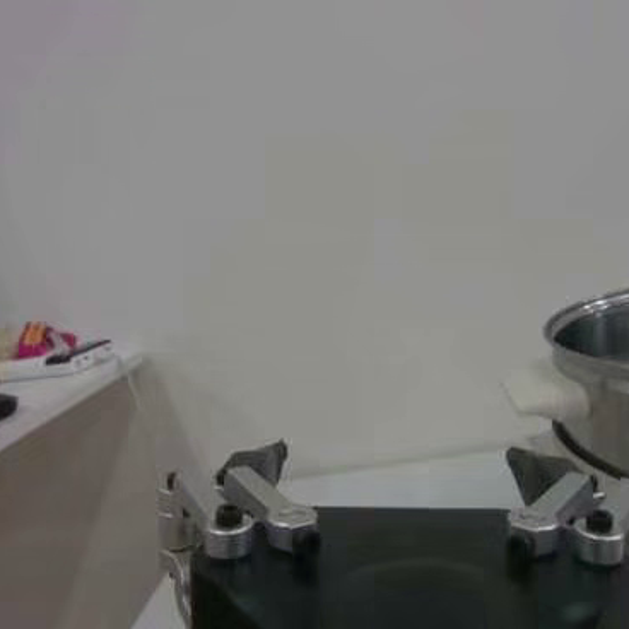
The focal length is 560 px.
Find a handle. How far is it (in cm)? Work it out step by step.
Location: (547, 395)
Edges: (516, 413), (574, 381)
Size in the image = sqrt((574 - 516)**2 + (413 - 381)**2) = 66 px
True size ~ 4.4 cm
Depth = focal length * true size / size in the image = 560 * 4.4 / 66 = 37.3 cm
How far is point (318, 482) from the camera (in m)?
0.732
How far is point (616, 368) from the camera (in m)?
0.320
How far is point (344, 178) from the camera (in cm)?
68.5
